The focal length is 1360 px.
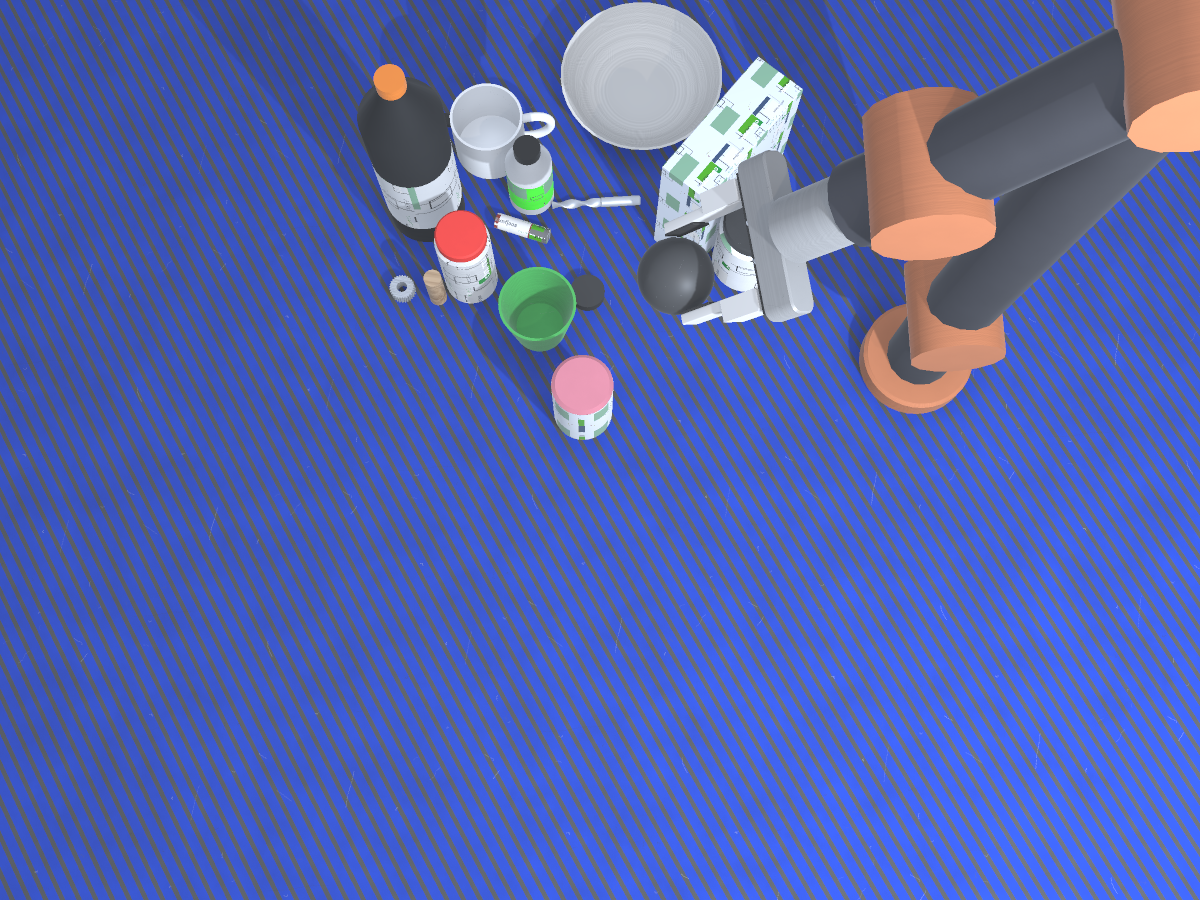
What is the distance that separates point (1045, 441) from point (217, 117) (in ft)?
3.429

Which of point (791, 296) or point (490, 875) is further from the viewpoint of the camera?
point (490, 875)

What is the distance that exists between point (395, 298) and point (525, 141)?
9.48 inches

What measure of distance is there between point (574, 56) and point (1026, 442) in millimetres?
695

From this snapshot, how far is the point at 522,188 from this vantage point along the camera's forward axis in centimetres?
152.9

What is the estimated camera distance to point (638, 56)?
5.392 ft

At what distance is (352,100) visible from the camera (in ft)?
5.360

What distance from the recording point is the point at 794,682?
1.482m

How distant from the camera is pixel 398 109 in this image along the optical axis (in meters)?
1.326

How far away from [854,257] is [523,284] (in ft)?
1.288

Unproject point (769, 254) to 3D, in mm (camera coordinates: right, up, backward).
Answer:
(144, 166, -1155)

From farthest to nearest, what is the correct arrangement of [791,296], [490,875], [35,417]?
1. [35,417]
2. [490,875]
3. [791,296]

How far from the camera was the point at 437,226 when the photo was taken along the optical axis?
1.444 metres

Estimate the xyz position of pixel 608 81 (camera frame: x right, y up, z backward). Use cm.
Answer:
(1.0, 44.5, -163.6)

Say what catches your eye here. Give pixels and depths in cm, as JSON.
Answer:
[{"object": "box", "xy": [727, 144], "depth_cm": 140.4}]

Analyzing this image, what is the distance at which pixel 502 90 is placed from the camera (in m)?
1.556

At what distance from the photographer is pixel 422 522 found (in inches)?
59.82

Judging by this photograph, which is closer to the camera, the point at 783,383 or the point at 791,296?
the point at 791,296
